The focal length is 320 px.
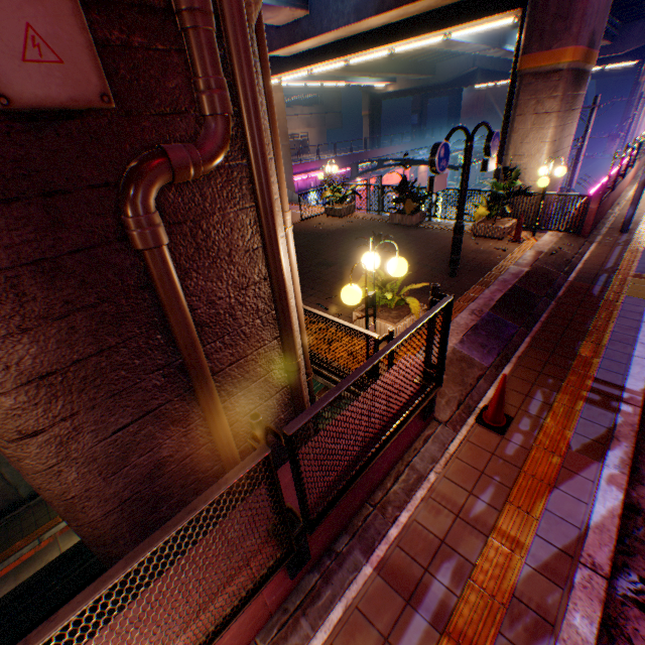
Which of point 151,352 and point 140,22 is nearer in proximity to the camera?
point 140,22

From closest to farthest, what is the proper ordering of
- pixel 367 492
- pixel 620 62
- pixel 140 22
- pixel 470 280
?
pixel 140 22
pixel 367 492
pixel 470 280
pixel 620 62

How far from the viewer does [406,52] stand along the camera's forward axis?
3136 cm

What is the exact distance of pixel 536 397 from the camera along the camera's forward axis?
4.95 m

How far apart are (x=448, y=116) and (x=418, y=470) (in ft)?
257

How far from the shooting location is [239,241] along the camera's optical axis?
3229 mm

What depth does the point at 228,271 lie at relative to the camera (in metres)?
3.24

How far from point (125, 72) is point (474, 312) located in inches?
259

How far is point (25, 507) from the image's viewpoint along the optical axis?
10.6 metres

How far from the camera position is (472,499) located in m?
3.73

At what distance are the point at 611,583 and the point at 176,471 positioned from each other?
451 centimetres

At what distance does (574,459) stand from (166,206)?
536 centimetres

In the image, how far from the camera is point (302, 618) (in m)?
2.93

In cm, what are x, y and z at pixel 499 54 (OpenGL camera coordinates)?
(1536, 2324, -2802)

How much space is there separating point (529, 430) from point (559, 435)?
35 cm

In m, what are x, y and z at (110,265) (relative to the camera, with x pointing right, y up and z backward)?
(-1.64, 0.44, -2.49)

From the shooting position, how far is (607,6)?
9.69m

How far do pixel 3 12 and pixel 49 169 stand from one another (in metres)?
0.75

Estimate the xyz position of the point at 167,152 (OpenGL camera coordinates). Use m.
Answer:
(-1.08, 1.19, -2.26)

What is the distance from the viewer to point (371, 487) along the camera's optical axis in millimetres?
3764

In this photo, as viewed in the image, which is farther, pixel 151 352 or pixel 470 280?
pixel 470 280

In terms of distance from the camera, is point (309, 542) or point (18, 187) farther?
point (309, 542)

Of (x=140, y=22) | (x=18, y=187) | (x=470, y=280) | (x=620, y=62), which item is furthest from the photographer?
(x=620, y=62)
